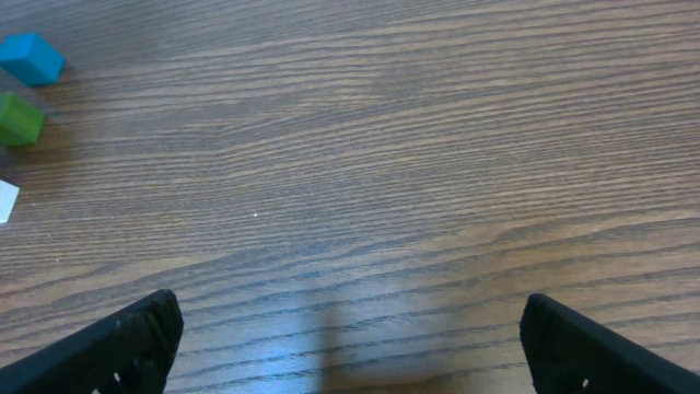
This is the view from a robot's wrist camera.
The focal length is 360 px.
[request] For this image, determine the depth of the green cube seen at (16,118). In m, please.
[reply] 0.250
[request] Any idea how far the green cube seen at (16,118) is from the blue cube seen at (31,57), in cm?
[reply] 5.8
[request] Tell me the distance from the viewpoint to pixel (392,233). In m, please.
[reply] 0.198
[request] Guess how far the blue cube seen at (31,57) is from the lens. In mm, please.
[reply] 274
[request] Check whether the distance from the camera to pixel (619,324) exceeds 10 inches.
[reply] No.
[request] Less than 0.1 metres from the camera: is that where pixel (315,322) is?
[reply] No.
